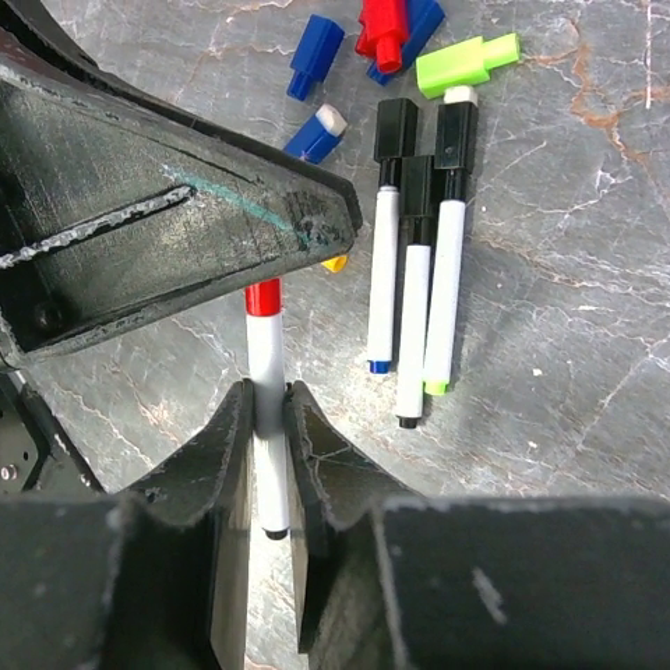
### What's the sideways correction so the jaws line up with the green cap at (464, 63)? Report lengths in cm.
6.9 centimeters to the right

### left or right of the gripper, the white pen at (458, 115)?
Right

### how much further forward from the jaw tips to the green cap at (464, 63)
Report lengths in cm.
11.6 centimeters

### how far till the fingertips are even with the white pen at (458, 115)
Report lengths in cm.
10.2 centimeters

